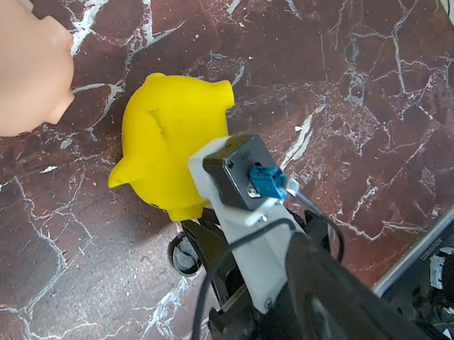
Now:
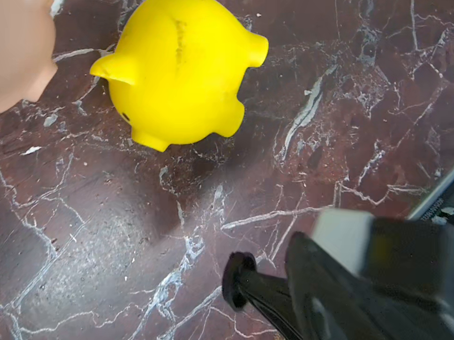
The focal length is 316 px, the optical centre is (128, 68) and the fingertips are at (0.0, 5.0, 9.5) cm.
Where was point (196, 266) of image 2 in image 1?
[194, 288]
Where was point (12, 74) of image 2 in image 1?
[37, 102]
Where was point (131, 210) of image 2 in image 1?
[133, 229]
